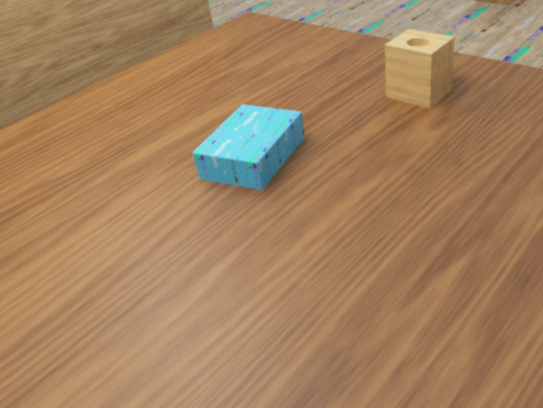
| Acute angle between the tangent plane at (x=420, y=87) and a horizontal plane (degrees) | 90° |
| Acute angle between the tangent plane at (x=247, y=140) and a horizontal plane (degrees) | 0° |
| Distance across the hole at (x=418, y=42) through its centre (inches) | 1.2 inches |
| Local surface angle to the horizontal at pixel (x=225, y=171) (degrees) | 90° |
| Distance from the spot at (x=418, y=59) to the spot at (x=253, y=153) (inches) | 10.2 inches |
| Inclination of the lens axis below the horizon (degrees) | 36° |
